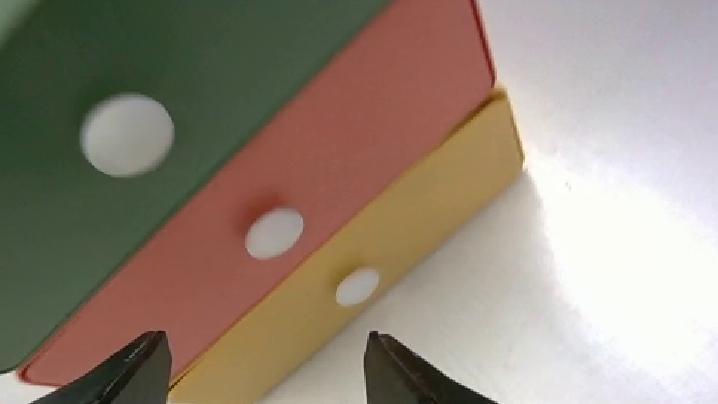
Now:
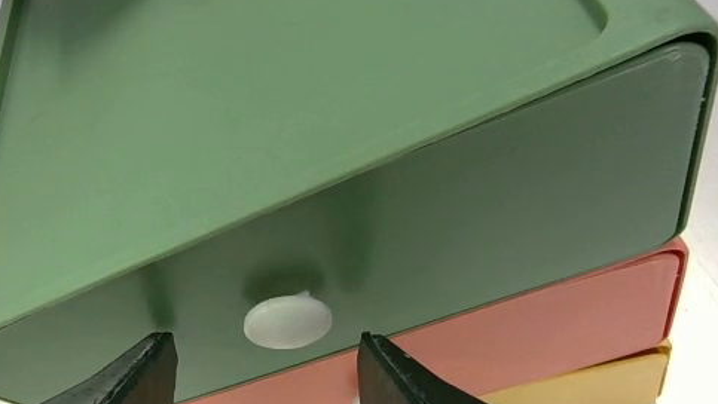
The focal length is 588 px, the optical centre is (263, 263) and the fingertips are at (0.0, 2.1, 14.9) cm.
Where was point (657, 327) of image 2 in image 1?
[481, 70]
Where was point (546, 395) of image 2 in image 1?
[424, 191]
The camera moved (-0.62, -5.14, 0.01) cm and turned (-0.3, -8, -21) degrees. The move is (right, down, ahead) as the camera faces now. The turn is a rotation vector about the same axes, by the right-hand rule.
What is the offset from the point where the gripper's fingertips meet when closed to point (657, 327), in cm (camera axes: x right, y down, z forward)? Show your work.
In image 1: (481, 70)
Lens distortion: small
Corrected for the turn = (481, 70) rotated by (0.3, 8, 21) degrees = (640, 166)
Disparity in y = 166 - 327 = -161 px
Pixels from centre = 166 - 263 = -97 px
Depth = (focal length * move down - pixels from centre * move ahead) / disparity = (588 * (-5.14) - (-97) * 0.01) / (-161) = (-3022.32 - (-0.97)) / (-161) = -3021.35 / (-161) = 18.8 cm
Right of the camera ~ 12.8 cm
Down from the camera ~ 2.1 cm
From the fingertips = (right, down, depth) - fingertips = (12.8, 2.1, 18.8) - (0.0, 2.1, 14.9) = (12.8, 0.0, 3.9) cm
Between the fingers? no
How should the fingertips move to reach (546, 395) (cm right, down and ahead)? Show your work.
In image 1: (424, 191)
Lens distortion: small
Corrected for the turn = (424, 191) rotated by (0.3, 8, 21) degrees = (532, 265)
Disparity in y = 265 - 395 = -130 px
Pixels from centre = 265 - 263 = 2 px
Depth = (focal length * move down - pixels from centre * move ahead) / disparity = (588 * (-5.14) - 2 * 0.01) / (-130) = (-3022.32 - 0.02) / (-130) = -3022.34 / (-130) = 23.2 cm
Right of the camera ~ 11.3 cm
Down from the camera ~ 5.3 cm
From the fingertips = (right, down, depth) - fingertips = (11.3, 5.3, 23.2) - (0.0, 2.1, 14.9) = (11.3, 3.2, 8.3) cm
Between the fingers? no
